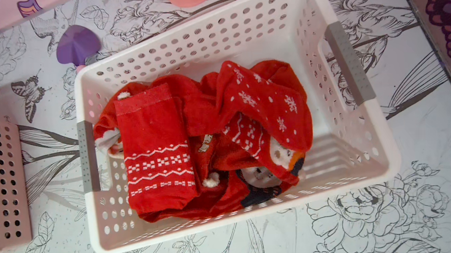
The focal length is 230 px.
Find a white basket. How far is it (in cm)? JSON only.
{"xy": [274, 24], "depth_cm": 29.4}
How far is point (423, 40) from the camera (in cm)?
27.7
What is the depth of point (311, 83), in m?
0.29
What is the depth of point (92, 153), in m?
0.27
